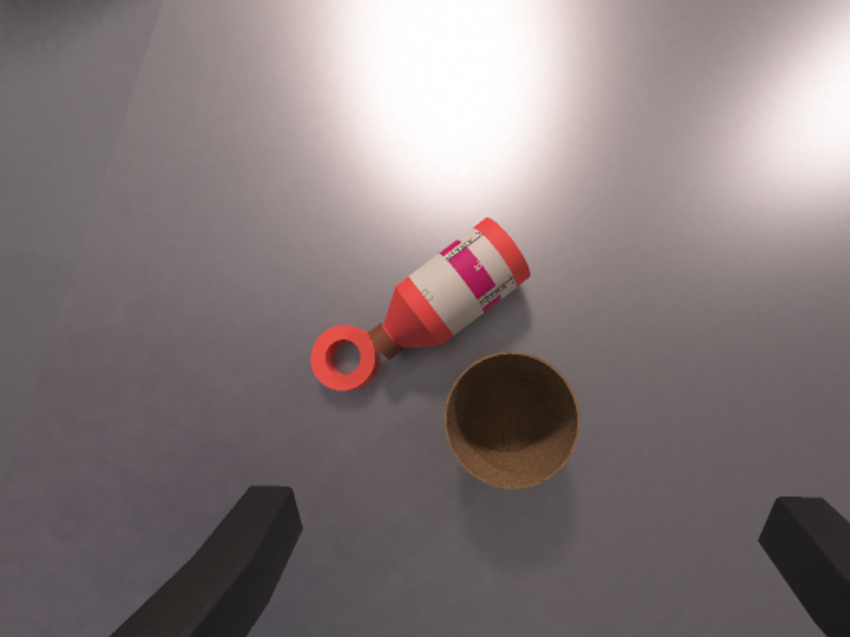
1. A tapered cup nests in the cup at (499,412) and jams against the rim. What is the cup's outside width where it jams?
0.092 meters
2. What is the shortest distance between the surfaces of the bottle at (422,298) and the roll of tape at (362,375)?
0.005 meters
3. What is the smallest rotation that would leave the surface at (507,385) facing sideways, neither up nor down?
90°
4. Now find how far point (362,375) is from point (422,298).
0.095 meters
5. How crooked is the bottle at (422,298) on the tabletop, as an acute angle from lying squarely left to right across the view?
37°
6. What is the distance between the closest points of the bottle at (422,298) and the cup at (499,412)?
0.035 meters
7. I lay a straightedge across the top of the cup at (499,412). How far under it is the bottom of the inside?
0.075 meters
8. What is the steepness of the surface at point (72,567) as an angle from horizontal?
0°
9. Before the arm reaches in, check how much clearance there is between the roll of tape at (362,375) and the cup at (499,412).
0.081 meters
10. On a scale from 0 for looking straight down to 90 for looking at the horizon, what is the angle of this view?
12°
